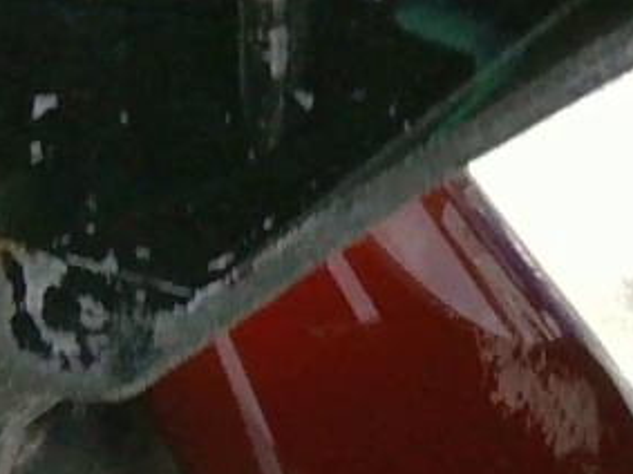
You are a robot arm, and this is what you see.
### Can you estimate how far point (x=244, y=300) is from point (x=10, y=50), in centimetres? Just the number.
2.5

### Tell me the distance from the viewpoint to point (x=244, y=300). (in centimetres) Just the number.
7.8

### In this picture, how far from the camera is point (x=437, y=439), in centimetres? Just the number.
11.5

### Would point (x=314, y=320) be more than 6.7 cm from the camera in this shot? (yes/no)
yes

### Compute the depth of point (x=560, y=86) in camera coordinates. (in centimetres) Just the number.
6.1

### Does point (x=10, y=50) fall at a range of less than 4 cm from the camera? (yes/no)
no

